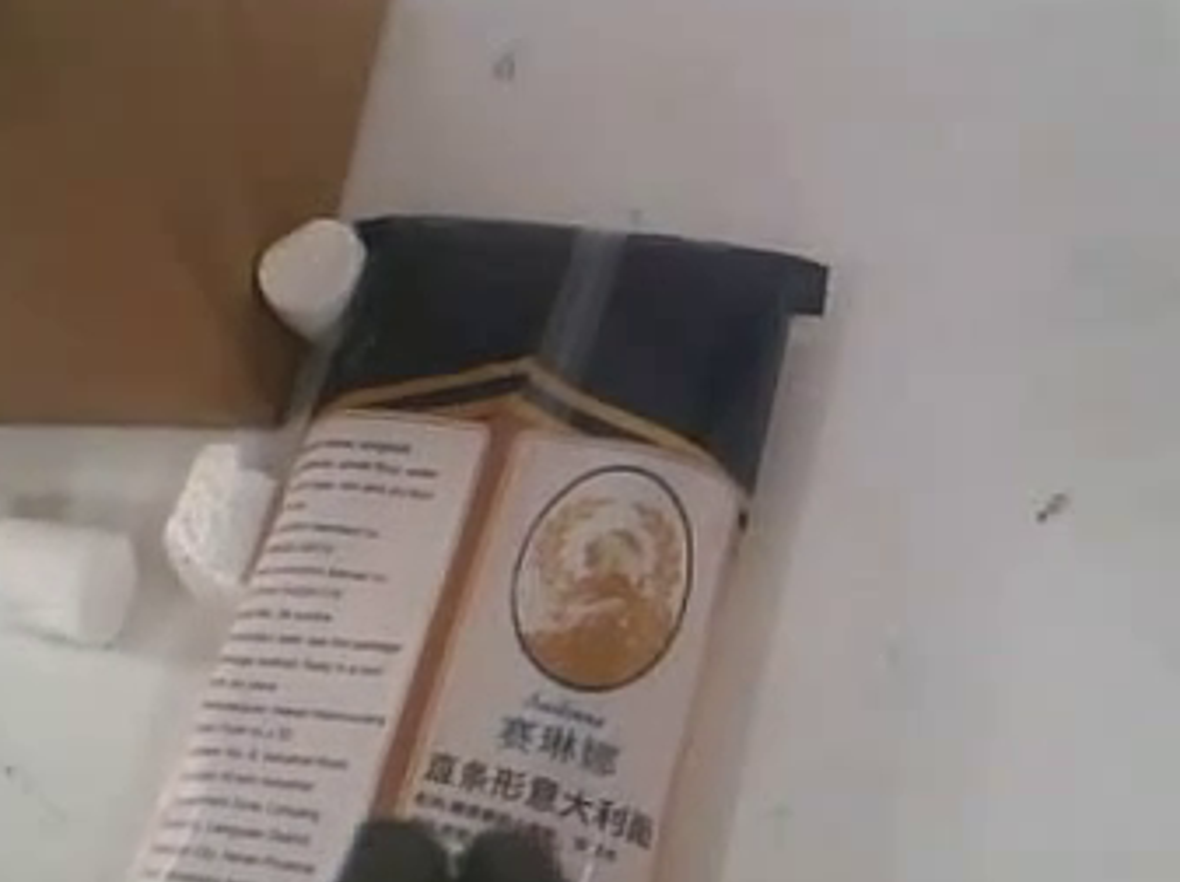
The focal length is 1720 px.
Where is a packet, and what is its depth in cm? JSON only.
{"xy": [463, 656], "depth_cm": 29.8}
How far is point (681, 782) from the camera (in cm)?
30.6
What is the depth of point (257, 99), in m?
0.357
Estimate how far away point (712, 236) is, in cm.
37.0
